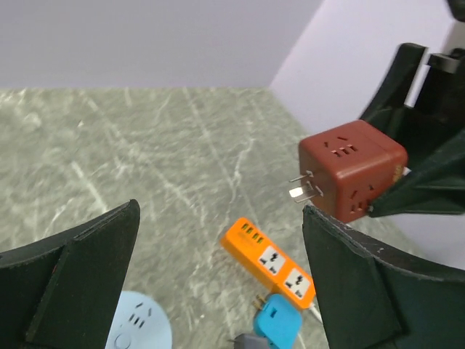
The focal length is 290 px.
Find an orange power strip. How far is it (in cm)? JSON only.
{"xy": [244, 241], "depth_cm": 42.6}
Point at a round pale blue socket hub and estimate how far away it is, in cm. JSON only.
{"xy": [141, 326], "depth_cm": 29.4}
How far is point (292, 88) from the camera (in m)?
0.88
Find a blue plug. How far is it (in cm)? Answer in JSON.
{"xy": [278, 321], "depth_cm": 38.4}
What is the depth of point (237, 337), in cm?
35.3
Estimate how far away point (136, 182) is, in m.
0.45
